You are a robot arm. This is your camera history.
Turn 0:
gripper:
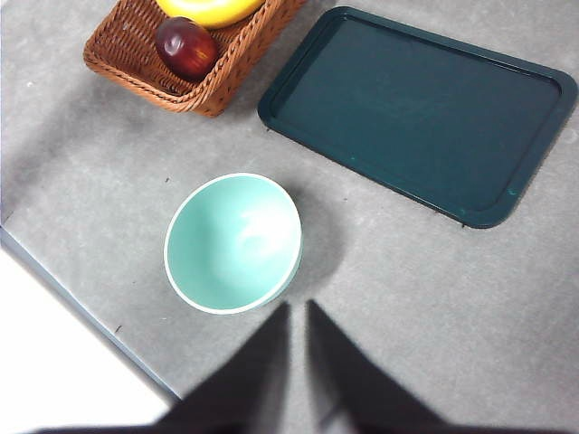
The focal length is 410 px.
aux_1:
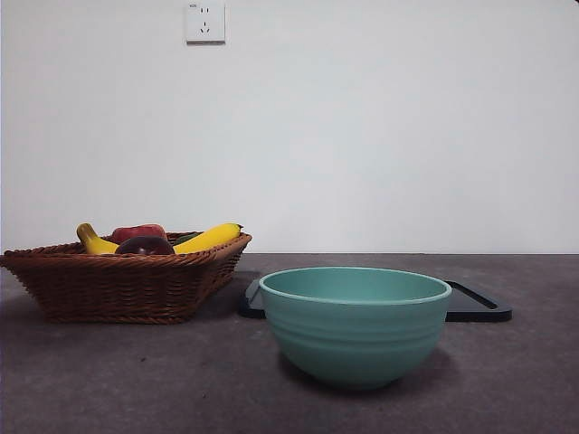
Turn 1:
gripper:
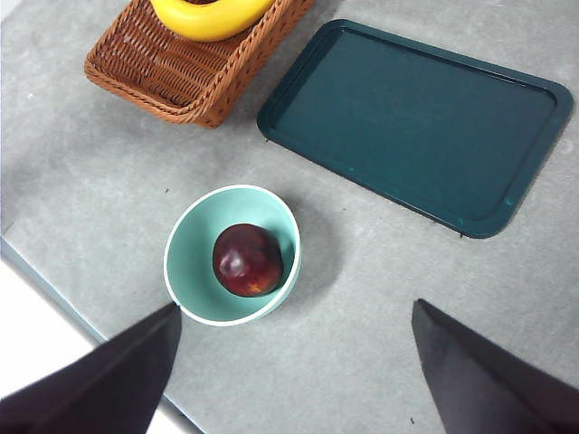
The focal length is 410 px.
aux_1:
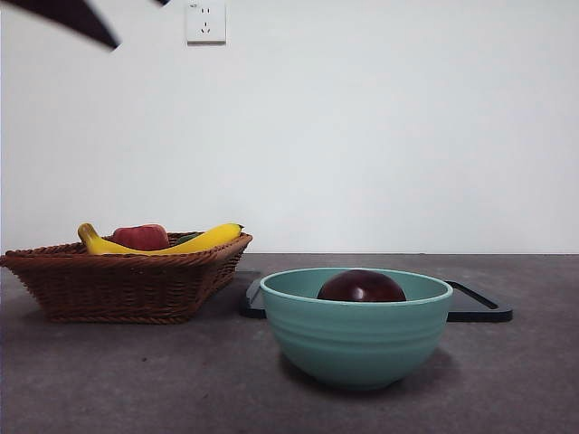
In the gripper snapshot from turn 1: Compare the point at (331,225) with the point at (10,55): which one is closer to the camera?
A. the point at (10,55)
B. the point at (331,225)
B
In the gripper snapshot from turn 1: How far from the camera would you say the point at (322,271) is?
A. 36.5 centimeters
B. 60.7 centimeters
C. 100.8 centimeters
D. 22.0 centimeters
A
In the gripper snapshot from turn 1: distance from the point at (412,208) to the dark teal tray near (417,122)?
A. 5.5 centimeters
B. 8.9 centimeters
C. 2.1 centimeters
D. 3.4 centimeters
B
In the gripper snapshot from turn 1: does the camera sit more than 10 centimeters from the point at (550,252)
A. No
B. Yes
B
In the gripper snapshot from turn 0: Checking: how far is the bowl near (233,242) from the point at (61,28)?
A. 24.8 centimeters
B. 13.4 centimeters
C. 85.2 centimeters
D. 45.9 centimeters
D
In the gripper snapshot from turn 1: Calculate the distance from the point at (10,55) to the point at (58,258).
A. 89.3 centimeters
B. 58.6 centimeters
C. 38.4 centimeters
C
